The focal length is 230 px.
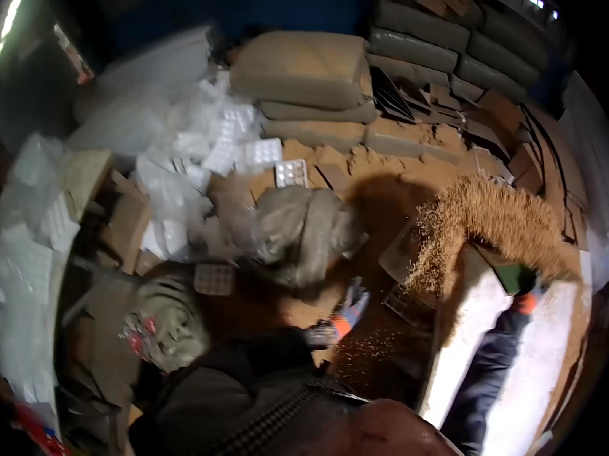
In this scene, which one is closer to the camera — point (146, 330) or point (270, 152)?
point (146, 330)

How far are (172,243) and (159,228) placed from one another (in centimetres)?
23.8

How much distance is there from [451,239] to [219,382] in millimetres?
611

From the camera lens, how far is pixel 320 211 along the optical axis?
1200 millimetres

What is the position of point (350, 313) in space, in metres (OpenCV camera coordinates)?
(0.100, 0.179, 0.463)

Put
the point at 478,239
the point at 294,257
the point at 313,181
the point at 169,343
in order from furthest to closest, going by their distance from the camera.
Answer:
the point at 313,181, the point at 294,257, the point at 169,343, the point at 478,239

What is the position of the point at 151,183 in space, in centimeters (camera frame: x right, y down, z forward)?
(-92.6, -27.1, 118.2)

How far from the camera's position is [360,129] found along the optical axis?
4.487 feet

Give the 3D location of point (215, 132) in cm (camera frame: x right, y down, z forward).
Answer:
(-64.7, -71.4, 154.3)

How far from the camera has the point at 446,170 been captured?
1.328 metres

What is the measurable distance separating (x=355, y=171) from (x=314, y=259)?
670mm

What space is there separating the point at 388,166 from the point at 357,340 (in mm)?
1127

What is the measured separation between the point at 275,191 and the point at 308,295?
0.588 metres

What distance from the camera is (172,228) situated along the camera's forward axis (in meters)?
1.156

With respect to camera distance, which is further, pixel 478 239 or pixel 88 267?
pixel 88 267

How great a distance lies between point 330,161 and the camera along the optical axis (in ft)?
4.729

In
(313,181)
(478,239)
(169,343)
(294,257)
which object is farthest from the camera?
(313,181)

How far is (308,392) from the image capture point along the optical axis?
247 millimetres

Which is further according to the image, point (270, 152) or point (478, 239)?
point (270, 152)

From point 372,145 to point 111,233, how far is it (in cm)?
219.2

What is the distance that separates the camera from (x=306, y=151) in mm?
1462

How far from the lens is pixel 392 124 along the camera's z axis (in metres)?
1.295

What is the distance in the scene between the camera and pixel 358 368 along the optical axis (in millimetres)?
712
